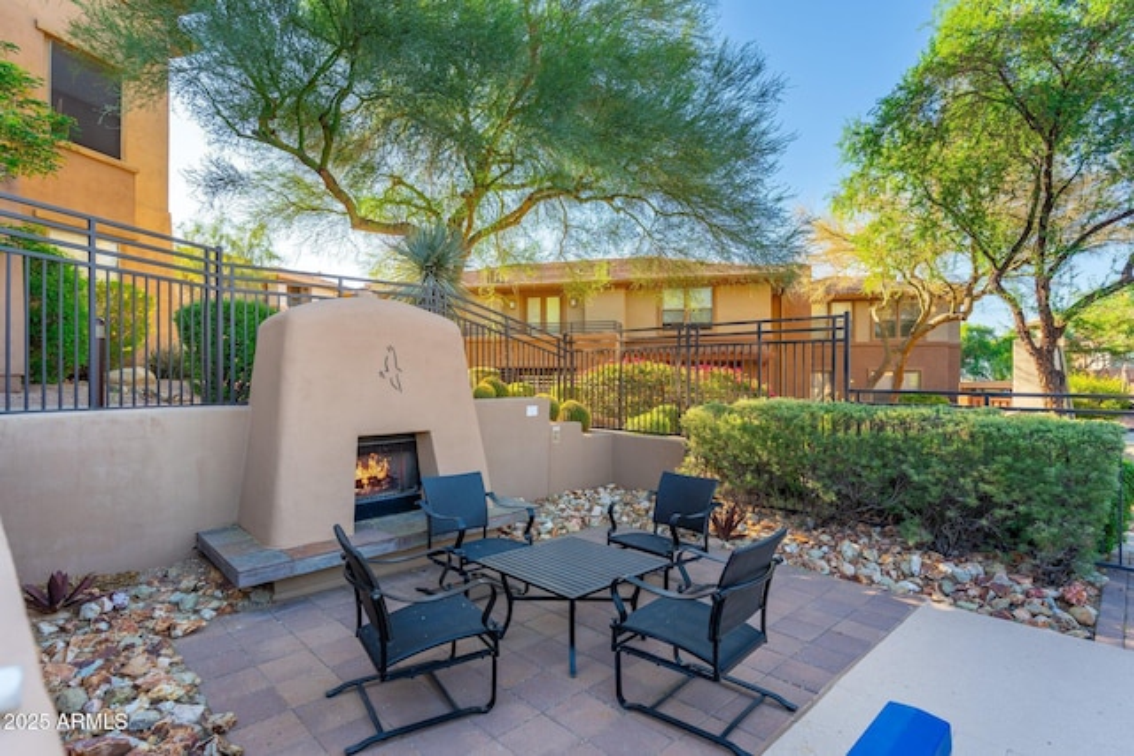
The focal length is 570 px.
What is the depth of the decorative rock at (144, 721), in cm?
287.2
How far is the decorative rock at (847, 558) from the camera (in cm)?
550.8
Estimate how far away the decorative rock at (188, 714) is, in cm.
295.7
